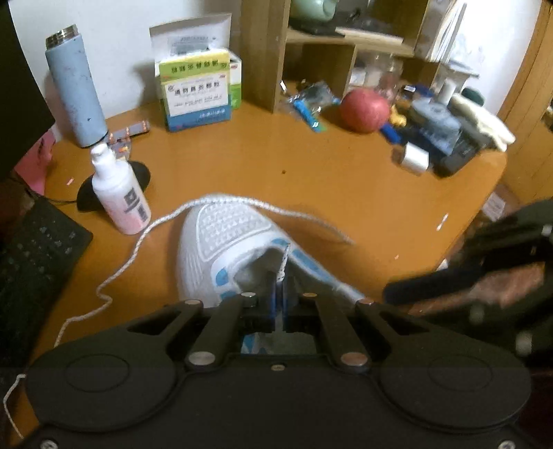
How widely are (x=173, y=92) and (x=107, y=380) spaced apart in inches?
14.50

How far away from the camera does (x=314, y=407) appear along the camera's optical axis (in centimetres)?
4.4

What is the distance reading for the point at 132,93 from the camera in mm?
407

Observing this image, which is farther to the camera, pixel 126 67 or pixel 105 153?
pixel 126 67

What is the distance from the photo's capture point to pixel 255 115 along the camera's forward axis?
409 millimetres

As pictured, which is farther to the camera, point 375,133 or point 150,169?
point 375,133

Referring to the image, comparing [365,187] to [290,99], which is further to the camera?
[290,99]

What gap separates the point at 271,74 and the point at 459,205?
0.367 meters

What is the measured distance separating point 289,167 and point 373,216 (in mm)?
128

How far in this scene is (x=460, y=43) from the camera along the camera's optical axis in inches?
19.55

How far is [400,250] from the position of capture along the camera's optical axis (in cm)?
27.7

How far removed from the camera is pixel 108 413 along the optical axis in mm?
34

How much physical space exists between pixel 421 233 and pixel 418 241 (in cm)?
1.5

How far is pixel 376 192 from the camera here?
1.072 ft

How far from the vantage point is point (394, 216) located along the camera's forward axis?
306mm

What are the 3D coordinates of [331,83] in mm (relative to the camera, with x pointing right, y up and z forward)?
(108, 280, 453)

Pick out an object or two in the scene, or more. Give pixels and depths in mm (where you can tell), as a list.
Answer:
- smooth wooden desk (345, 179): 335 mm
- thin braided lace (284, 260)
- white knit shoe (224, 248): 193 mm

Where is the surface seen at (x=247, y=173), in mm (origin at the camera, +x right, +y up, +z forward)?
(-39, 64, 327)
